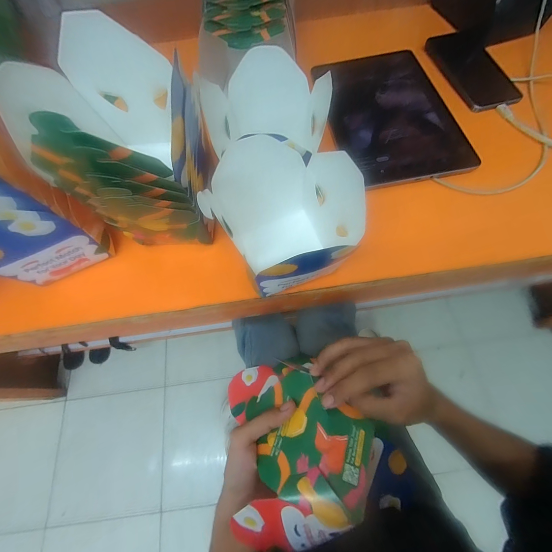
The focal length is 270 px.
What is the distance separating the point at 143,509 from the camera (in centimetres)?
92.1

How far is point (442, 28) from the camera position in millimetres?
470

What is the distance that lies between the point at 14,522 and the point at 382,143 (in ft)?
4.998

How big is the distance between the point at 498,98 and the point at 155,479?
1.353 meters

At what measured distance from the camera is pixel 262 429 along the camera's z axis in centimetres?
25.4

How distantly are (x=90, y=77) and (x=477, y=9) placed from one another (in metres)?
0.559

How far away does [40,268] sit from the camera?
29.3 centimetres

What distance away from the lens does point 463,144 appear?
0.353m

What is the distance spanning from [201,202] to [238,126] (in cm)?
14.3

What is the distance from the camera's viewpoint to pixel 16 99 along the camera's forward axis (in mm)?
199

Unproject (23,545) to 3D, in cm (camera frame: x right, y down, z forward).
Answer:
(-81.4, 87.0, 88.3)

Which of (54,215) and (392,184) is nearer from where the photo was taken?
(54,215)

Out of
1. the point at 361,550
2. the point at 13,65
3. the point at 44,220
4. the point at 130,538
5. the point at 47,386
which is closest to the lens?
the point at 13,65

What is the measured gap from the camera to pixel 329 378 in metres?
0.244

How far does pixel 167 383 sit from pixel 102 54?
107.3cm

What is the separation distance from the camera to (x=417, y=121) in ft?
1.218

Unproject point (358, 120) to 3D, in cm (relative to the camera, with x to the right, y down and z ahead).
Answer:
(11.6, -21.9, 38.4)

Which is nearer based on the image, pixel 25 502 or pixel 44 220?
pixel 44 220

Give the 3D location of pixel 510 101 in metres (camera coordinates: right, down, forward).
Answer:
(0.344, -0.256, 0.401)

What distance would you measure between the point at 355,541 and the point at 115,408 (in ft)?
3.262

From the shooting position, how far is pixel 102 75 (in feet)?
0.766

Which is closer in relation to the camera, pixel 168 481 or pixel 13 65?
pixel 13 65

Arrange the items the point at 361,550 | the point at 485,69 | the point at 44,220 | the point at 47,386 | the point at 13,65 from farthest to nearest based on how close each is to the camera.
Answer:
the point at 47,386, the point at 485,69, the point at 361,550, the point at 44,220, the point at 13,65
